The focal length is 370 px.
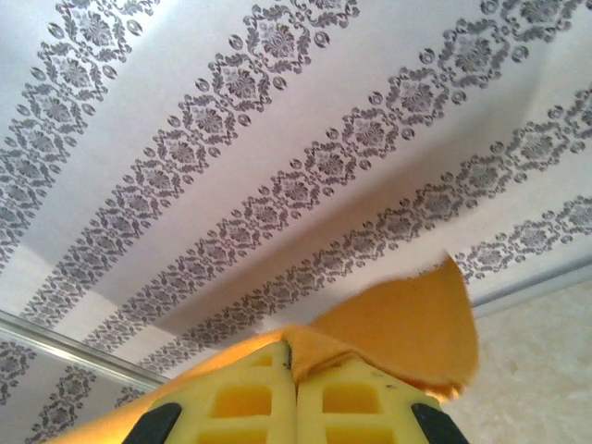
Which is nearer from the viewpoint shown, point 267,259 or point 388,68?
point 388,68

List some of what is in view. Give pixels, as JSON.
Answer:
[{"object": "orange cloth", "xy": [407, 314]}]

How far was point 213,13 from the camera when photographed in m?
0.329

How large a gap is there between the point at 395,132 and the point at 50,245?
1.832 ft

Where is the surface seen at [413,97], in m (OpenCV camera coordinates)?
(0.118, -0.129, 0.364)

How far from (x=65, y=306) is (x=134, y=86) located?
1.752 ft

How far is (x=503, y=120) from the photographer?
0.370 metres

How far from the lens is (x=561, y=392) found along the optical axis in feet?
1.380

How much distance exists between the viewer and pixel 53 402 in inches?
29.67

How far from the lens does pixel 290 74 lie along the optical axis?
36.1 cm

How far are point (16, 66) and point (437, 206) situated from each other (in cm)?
50.2

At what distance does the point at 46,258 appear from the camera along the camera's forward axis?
0.610 metres

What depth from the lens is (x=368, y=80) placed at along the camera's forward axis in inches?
14.07

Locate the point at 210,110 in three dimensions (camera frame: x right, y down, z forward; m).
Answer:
(-0.094, -0.126, 0.397)

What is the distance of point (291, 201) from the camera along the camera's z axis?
475 mm

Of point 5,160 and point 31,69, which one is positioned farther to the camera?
point 5,160

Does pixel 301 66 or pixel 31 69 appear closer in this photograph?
pixel 301 66

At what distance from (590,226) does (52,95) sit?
0.660 meters
